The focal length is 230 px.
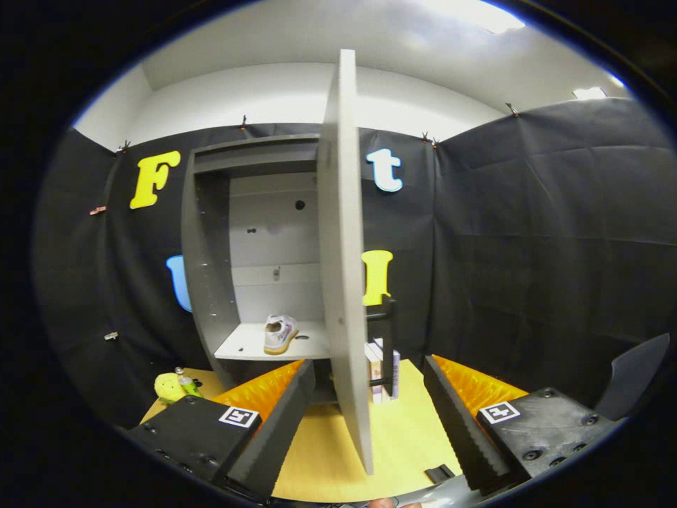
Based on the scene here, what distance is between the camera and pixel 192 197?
493mm

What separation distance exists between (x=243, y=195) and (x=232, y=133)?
464mm

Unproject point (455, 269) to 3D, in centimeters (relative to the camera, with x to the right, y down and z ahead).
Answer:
(54.7, 7.9, 99.0)

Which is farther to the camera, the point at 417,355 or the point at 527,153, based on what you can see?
the point at 417,355

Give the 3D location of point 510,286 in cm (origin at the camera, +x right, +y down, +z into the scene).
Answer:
(65.1, 14.0, 69.9)

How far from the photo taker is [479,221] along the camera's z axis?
84.7cm

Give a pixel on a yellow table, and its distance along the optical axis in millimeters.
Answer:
(399, 422), 524 millimeters

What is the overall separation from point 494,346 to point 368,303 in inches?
24.64

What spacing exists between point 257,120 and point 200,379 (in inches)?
56.28

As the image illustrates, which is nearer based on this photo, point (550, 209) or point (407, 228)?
point (550, 209)

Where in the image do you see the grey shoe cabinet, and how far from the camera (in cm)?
[209,282], 58.2 cm

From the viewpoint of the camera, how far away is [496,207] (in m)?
0.76

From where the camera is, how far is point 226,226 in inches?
29.48

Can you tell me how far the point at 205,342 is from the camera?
0.49 meters

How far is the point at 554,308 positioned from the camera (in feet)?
1.64

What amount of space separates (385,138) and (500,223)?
2.418ft

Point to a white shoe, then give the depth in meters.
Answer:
(280, 332), 0.595 meters

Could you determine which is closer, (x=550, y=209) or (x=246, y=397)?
(x=246, y=397)

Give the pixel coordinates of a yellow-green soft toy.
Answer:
(168, 386)

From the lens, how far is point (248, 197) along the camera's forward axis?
785mm

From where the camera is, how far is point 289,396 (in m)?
0.10
